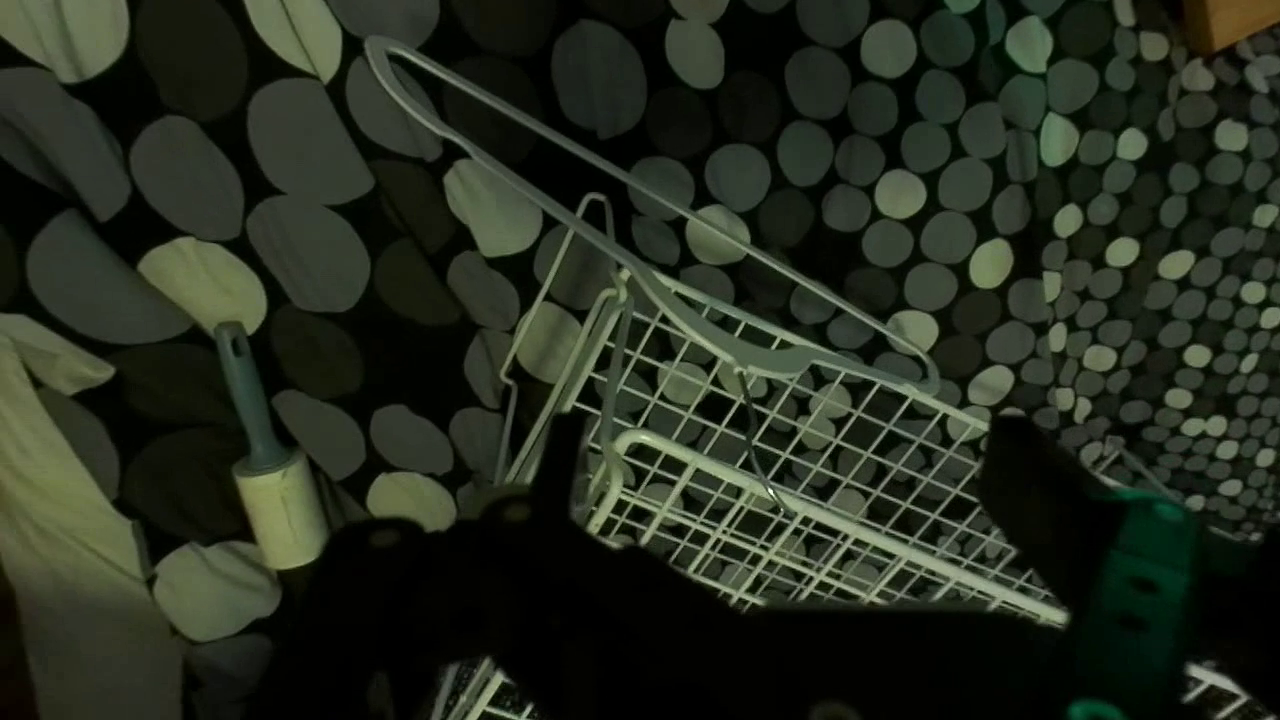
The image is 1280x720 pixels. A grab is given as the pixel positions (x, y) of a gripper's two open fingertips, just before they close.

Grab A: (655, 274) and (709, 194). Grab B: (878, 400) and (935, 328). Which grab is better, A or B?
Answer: B

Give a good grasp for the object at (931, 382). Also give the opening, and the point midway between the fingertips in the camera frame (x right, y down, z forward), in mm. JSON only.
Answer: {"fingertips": [[859, 393], [899, 347]], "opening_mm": 53, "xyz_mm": [205, 7, 643]}

